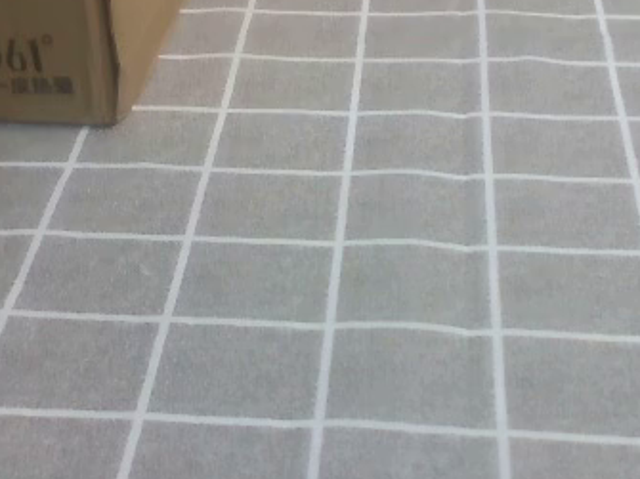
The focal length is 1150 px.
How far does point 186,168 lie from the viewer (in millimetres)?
395

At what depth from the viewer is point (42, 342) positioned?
0.33 m

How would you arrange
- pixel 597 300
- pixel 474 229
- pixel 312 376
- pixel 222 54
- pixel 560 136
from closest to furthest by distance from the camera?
pixel 312 376 → pixel 597 300 → pixel 474 229 → pixel 560 136 → pixel 222 54

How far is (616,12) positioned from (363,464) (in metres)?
0.27

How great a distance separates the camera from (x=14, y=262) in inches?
14.01

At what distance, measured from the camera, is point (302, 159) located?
1.307 ft

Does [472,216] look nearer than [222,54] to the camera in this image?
Yes

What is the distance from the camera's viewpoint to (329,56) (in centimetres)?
45.6

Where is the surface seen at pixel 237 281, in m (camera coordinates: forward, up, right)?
(0.347, -0.013, -0.025)

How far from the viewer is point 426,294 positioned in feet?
1.12

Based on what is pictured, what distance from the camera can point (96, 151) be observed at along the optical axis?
0.41m

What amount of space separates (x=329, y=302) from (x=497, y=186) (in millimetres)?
81

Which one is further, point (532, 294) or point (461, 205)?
point (461, 205)

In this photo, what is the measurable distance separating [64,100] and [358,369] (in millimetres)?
162

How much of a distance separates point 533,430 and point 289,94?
18.4cm

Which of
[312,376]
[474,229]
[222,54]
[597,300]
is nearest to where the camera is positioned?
[312,376]

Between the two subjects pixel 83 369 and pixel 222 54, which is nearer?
pixel 83 369

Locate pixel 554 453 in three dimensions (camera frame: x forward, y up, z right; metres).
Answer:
(0.291, -0.054, 0.060)

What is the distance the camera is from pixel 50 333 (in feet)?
1.08

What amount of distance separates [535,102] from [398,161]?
0.07 meters

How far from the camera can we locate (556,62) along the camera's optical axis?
0.45 meters

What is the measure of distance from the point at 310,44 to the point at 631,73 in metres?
0.12

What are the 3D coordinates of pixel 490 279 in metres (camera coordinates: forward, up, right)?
(0.346, -0.012, 0.051)
